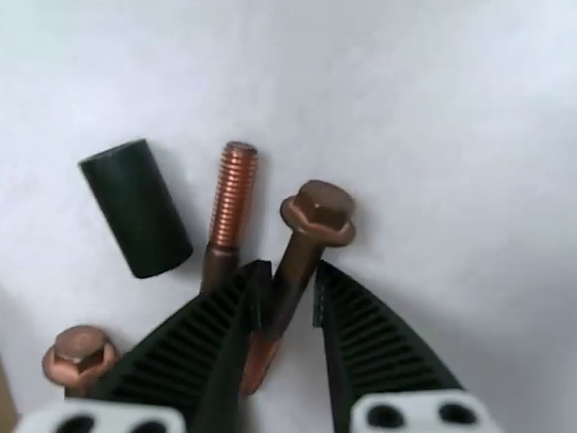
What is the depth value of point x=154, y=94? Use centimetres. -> 12.0 cm
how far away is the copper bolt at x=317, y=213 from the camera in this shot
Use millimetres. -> 111 mm
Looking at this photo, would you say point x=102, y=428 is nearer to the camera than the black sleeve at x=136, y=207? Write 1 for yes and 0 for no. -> 1
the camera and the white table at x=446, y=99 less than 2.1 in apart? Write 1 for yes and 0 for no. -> 0
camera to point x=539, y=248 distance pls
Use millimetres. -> 123 mm
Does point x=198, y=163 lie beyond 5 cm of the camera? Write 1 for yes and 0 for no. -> 1
